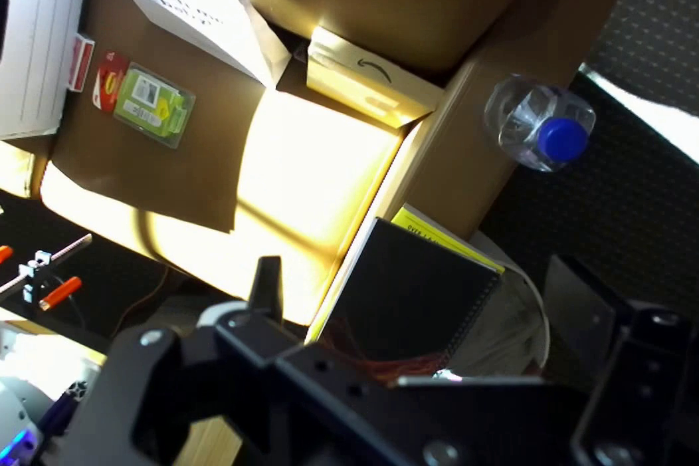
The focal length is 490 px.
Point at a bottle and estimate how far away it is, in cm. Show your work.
Location: (530, 119)
Edges: (523, 165), (550, 85)
Span in pixels = sqrt((550 - 523)**2 + (165 - 85)**2) = 84 px
True span ~ 6.4 cm
Distance from the camera = focal length * true span / span in pixels = 490 * 6.4 / 84 = 37.3 cm
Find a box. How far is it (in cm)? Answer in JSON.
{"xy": [28, 74], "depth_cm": 73.6}
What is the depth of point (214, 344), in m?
0.112
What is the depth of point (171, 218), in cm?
86.5
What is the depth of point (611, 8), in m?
0.465
